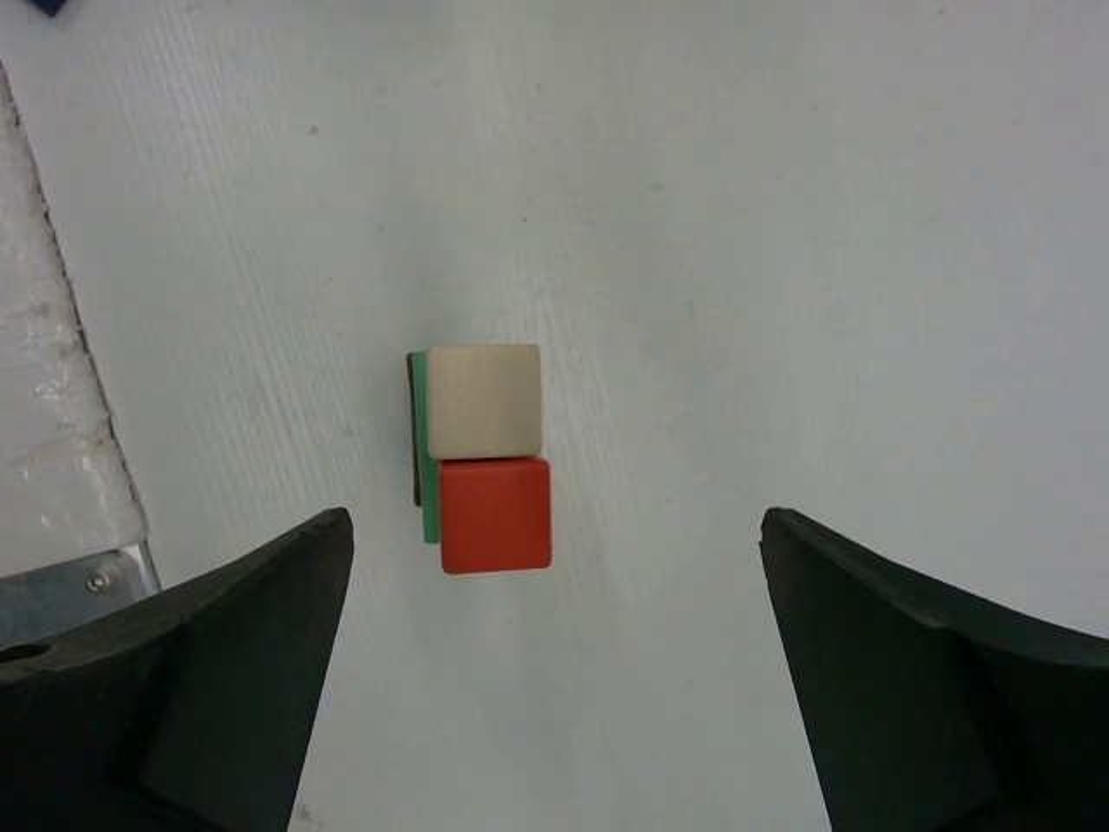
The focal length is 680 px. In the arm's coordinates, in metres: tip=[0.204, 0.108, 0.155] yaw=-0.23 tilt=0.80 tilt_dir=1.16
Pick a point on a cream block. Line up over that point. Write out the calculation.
Cream block: pixel (482, 399)
Going straight down, the gripper lands at: (547, 491)
Error right in the image ≈ -0.014 m
Error up in the image ≈ 0.022 m
Image right, in the arm's axes = (cos(yaw), sin(yaw)) = (cos(-0.23), sin(-0.23)) = (0.974, -0.228)
Image up, in the arm's axes = (-sin(yaw), cos(yaw)) = (0.228, 0.974)
Move = error right × image right + error up × image up = -0.014 × (0.974, -0.228) + 0.022 × (0.228, 0.974) = (-0.009, 0.025) m
Goal = tip + move = (0.204, 0.108) + (-0.009, 0.025) = (0.195, 0.133) m
Length of the move = √((-0.009)² + 0.025²) = 0.027 m
Lined up to begin with (within 0.02 m)? 0.027 ≥ 0.02, so no
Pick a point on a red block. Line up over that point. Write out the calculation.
Red block: pixel (498, 513)
Going straight down, the gripper lands at: (547, 491)
Error right in the image ≈ -0.012 m
Error up in the image ≈ -0.006 m
Image right, in the arm's axes = (cos(yaw), sin(yaw)) = (cos(-0.23), sin(-0.23)) = (0.974, -0.228)
Image up, in the arm's axes = (-sin(yaw), cos(yaw)) = (0.228, 0.974)
Move = error right × image right + error up × image up = -0.012 × (0.974, -0.228) + (-0.006) × (0.228, 0.974) = (-0.013, -0.003) m
Goal = tip + move = (0.204, 0.108) + (-0.013, -0.003) = (0.191, 0.105) m
Length of the move = √((-0.013)² + (-0.003)²) = 0.013 m
Lined up to begin with (within 0.02 m)? 0.013 < 0.02, so yes
